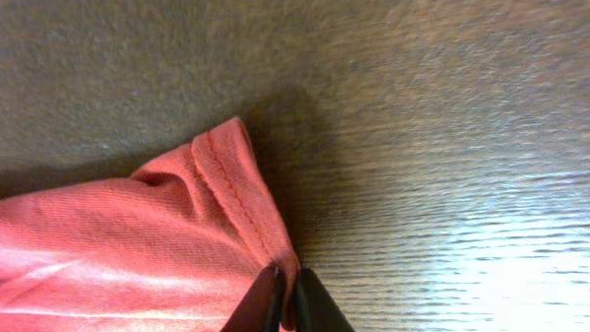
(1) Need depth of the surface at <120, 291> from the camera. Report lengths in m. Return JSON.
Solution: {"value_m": 0.112}
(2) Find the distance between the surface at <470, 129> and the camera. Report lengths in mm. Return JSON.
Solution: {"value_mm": 84}
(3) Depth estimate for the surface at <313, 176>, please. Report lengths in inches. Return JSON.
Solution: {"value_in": 3.8}
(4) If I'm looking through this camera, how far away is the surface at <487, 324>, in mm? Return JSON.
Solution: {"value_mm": 94}
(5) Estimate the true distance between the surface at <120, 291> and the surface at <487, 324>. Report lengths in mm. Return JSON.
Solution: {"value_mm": 121}
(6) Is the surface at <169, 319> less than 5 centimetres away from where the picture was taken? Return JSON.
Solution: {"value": false}
